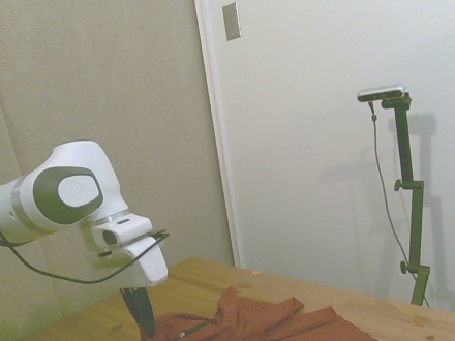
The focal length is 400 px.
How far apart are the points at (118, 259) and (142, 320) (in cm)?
11.6
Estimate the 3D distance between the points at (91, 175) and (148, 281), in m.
0.184
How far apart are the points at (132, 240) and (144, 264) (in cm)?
4.4
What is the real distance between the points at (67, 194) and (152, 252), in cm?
14.9
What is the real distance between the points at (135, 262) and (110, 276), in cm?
10.4
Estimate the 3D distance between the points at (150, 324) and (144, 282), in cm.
11.2
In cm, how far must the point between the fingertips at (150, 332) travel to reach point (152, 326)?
1.6
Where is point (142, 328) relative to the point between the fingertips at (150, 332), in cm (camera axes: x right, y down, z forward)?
-1.2, -1.0, -0.8
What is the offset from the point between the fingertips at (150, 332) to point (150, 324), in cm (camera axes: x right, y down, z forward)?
0.3, -1.6, -1.0
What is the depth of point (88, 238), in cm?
65.1
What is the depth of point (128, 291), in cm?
69.4
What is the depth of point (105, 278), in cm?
71.7
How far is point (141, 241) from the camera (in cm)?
62.9
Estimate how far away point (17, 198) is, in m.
0.557
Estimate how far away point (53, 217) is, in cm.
55.7
